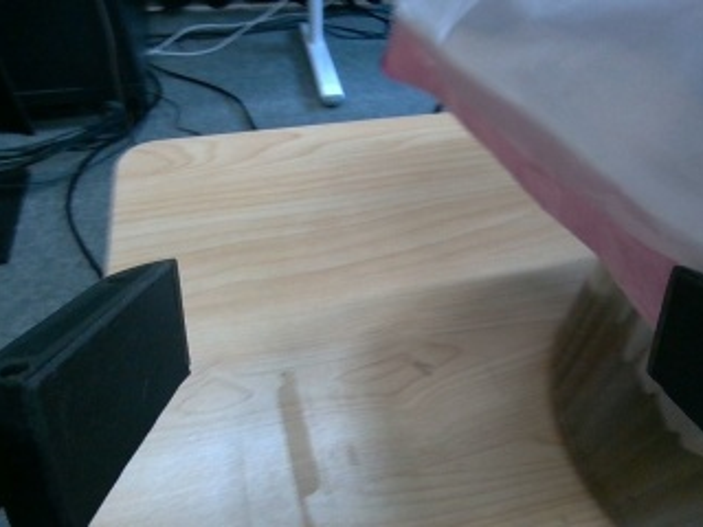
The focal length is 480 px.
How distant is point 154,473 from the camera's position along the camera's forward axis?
0.190 metres

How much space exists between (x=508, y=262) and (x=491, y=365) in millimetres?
69

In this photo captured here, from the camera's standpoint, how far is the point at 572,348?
21.2 centimetres

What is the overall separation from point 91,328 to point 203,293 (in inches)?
7.43

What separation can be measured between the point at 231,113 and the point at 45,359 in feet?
4.822

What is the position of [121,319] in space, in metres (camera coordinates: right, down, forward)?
(-0.033, 0.008, 0.070)

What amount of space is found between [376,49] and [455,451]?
5.700ft

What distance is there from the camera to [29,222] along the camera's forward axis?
1.101 m

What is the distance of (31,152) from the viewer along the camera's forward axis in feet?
3.892

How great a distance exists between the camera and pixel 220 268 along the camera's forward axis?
25.9cm

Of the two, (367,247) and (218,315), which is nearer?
(218,315)

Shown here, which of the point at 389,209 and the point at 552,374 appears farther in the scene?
the point at 389,209

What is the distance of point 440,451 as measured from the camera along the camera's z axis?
199mm

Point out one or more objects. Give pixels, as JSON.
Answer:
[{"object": "bag", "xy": [633, 121]}]

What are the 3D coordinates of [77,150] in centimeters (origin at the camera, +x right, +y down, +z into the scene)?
(-71.0, -29.5, 126.8)

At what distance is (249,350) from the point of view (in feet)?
0.747

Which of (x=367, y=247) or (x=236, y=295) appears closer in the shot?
(x=236, y=295)

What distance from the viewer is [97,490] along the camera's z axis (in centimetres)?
6.4
